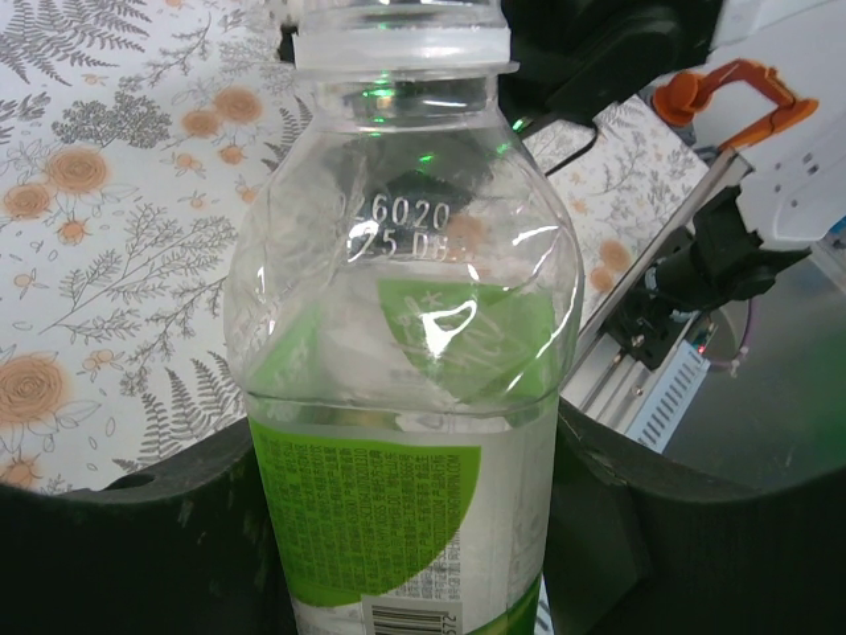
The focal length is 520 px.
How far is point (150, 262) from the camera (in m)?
0.389
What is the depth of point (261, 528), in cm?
8.5
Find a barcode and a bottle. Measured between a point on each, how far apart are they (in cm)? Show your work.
Barcode: pixel (391, 615), depth: about 8.2 cm
Bottle: pixel (403, 304), depth: about 6.9 cm
Offset in the image plane: about 4.9 cm
Depth offset = 8.2 - 6.9 = 1.3 cm
Distance = sqrt(offset in the image plane^2 + depth offset^2) = sqrt(4.9^2 + 1.3^2) = 5.1 cm
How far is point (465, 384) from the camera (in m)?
0.070
